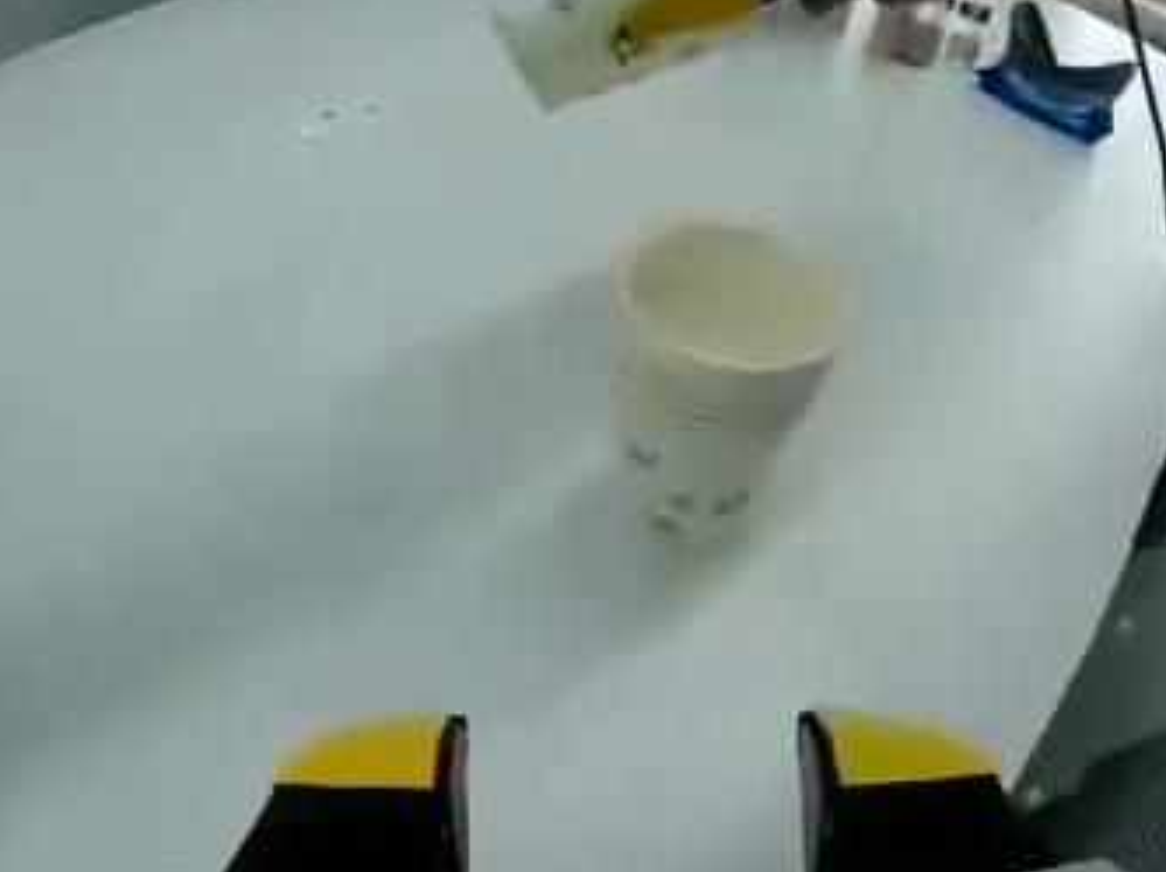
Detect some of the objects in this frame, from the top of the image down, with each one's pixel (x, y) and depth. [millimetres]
- blue plastic object: [1090, 120]; 702 mm
- white paper cup: [758, 260]; 255 mm

